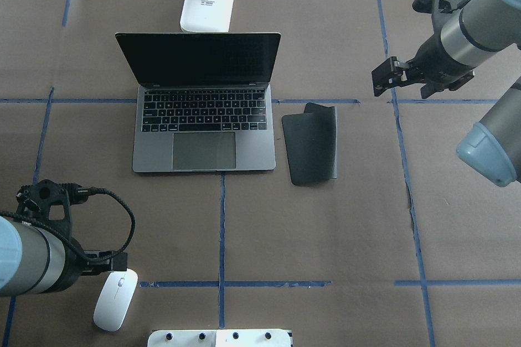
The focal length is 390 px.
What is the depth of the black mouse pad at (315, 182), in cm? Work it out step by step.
Physical size ≈ 9.1 cm
Endpoints: (294, 185), (336, 178)
Apparent size = sqrt((336 - 294)^2 + (185 - 178)^2) = 43 px
Distance from the camera = focal length * physical size / apparent size = 390 * 9.1 / 43 = 82.5 cm
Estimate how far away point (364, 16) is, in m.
0.986
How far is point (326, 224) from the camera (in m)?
0.798
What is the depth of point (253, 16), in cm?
98.4
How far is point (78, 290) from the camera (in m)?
0.749
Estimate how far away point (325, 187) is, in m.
0.828
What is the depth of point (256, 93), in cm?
89.3
